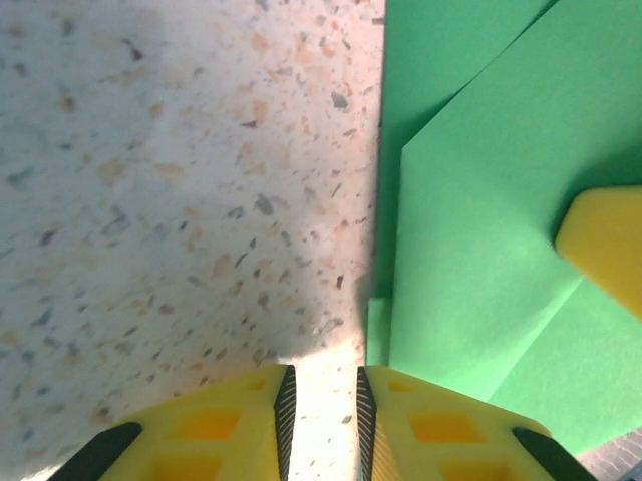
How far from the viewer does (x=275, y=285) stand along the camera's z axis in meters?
0.09

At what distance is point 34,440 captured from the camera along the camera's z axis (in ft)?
0.23

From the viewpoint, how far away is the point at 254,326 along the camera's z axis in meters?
0.09

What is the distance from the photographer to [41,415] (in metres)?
0.07

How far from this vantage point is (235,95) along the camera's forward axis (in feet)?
0.23

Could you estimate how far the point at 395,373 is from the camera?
83 mm

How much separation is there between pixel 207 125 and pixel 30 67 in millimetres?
25

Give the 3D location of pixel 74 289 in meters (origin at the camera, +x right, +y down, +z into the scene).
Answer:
(-0.042, 0.008, 0.066)

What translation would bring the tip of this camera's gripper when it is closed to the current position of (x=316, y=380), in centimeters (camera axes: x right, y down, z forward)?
(-0.2, 0.3, 1.2)

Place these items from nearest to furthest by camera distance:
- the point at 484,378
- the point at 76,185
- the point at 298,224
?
the point at 76,185 < the point at 298,224 < the point at 484,378

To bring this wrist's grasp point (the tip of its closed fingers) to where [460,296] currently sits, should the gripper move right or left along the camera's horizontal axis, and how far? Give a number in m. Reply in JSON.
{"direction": "right", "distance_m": 0.034}

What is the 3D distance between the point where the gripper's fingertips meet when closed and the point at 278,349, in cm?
1.4

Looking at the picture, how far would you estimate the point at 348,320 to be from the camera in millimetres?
103

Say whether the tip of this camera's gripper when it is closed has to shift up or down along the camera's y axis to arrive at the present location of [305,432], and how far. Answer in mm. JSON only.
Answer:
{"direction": "down", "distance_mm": 20}

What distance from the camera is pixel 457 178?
0.09m

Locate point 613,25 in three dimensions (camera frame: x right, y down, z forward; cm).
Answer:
(6.8, -5.0, 9.1)

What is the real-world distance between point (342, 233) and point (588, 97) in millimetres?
68

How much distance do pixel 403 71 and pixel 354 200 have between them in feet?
0.10

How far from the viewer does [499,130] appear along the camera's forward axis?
88mm

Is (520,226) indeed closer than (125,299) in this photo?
No

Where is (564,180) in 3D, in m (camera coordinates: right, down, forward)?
(0.062, -0.015, 0.099)

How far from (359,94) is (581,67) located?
0.178ft

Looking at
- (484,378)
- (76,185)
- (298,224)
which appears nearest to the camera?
(76,185)

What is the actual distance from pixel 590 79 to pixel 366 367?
8.6 centimetres

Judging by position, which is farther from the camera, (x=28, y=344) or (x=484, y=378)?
(x=484, y=378)

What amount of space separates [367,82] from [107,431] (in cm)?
8.0

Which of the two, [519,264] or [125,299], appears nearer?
[125,299]
